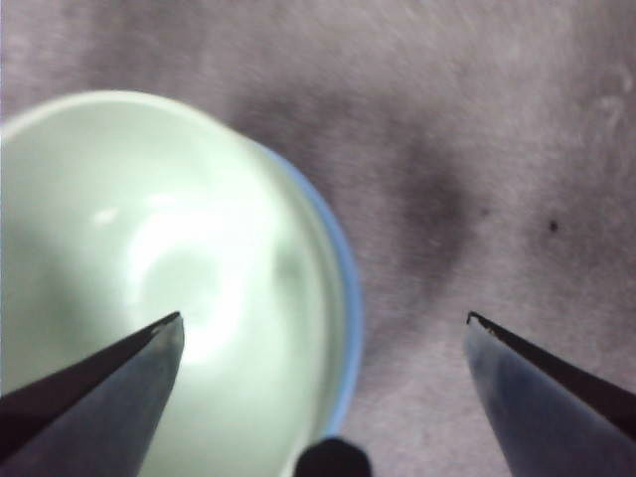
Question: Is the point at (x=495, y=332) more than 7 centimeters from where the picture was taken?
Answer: yes

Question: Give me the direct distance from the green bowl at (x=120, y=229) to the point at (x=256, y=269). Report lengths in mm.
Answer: 59

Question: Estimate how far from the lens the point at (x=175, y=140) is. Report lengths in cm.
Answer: 15.6

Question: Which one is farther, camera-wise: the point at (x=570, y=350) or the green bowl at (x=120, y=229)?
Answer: green bowl at (x=120, y=229)

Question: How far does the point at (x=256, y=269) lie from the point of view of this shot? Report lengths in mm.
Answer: 182

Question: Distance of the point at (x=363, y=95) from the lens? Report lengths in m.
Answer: 0.195

